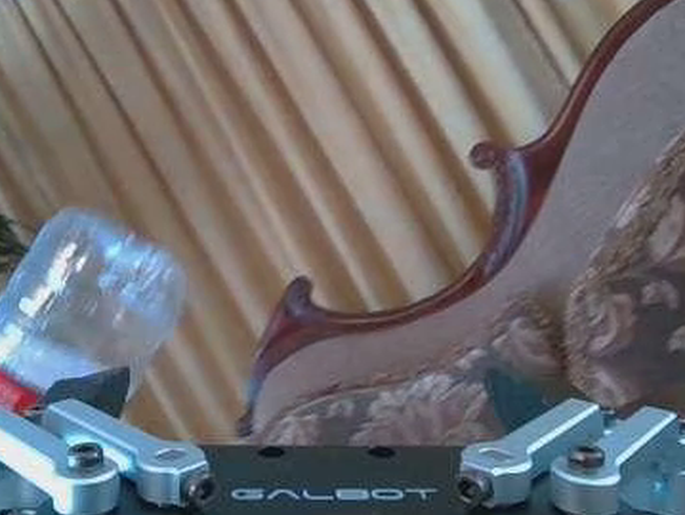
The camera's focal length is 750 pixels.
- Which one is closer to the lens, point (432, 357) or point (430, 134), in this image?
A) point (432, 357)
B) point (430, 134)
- A
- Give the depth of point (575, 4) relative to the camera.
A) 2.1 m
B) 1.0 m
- A
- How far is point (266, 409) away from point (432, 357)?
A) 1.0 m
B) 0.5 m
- B
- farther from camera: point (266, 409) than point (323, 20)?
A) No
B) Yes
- A
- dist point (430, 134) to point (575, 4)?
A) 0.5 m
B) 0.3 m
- A
